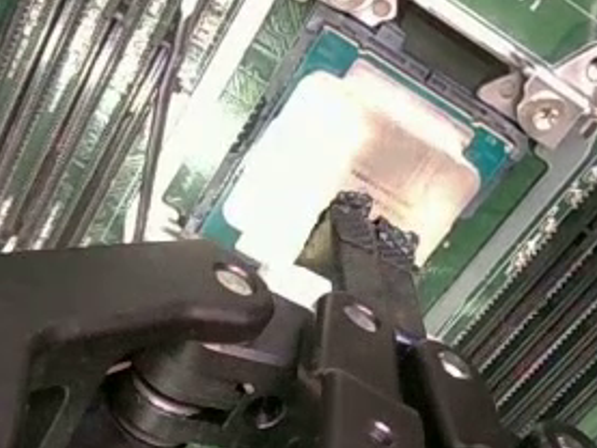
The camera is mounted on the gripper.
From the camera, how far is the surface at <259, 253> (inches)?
Approximately 7.4 inches
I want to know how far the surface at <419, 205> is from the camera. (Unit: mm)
Approximately 179 millimetres
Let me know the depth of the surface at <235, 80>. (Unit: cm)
Approximately 17.7 centimetres
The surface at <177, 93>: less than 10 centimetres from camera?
No
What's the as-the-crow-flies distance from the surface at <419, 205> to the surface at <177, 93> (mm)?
Approximately 55 millimetres
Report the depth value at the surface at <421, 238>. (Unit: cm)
Approximately 18.2 centimetres
